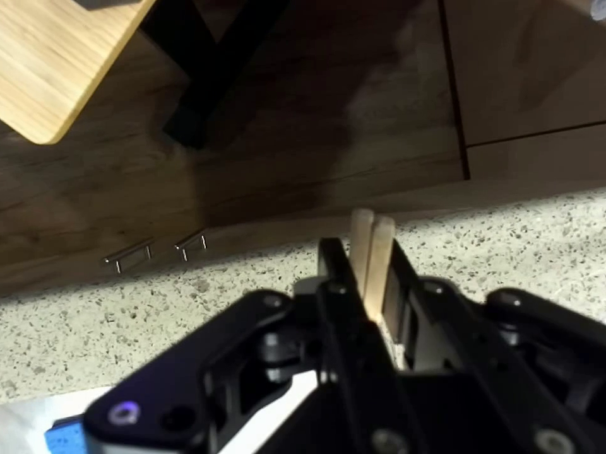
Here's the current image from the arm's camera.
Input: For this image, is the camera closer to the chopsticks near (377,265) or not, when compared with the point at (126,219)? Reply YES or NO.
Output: YES
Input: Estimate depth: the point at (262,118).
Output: 118.4cm
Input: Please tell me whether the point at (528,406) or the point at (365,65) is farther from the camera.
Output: The point at (365,65)
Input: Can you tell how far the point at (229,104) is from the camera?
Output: 117.7cm
